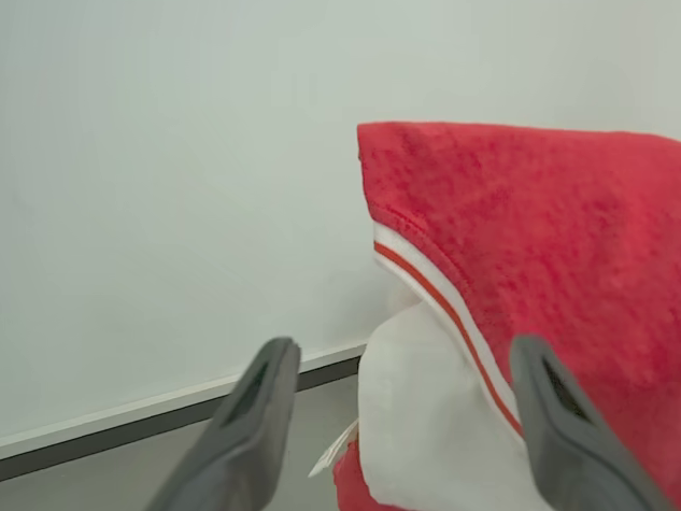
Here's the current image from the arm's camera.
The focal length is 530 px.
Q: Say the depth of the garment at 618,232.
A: ~0.17 m
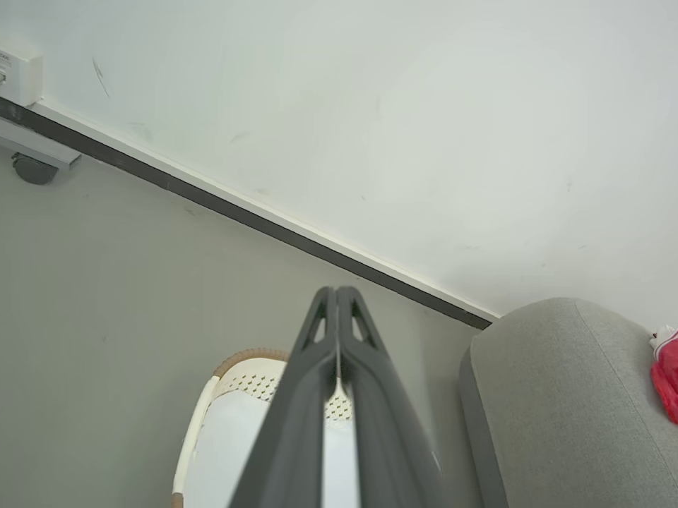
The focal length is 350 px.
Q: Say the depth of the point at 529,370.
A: ~0.58 m
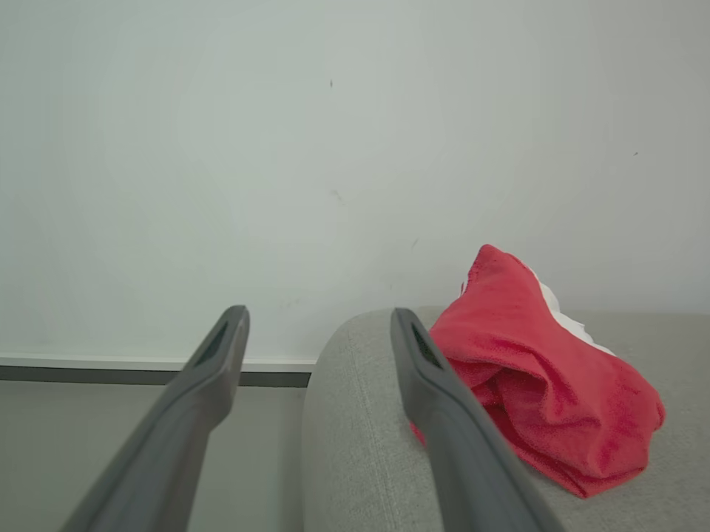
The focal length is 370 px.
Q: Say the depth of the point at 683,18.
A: ~0.59 m
